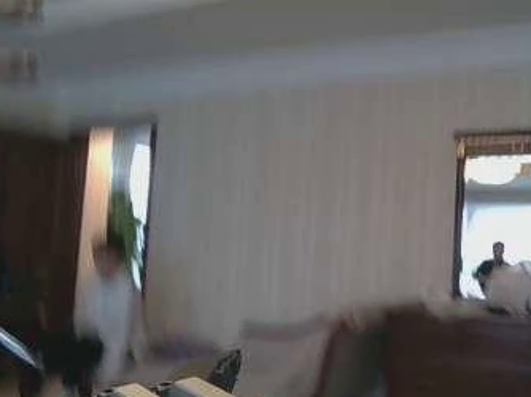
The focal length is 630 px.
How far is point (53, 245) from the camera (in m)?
4.848
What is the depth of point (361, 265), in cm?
388.4
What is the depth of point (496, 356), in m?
3.007
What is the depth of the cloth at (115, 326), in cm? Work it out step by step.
Physical size ≈ 38.2 cm
Edge pixels: (77, 334), (142, 321)
Size in the image = √((142 − 77)² + (334 − 321)²) = 66 px
Depth = focal length × physical size / size in the image = 630 × 38.2 / 66 = 364.6 cm
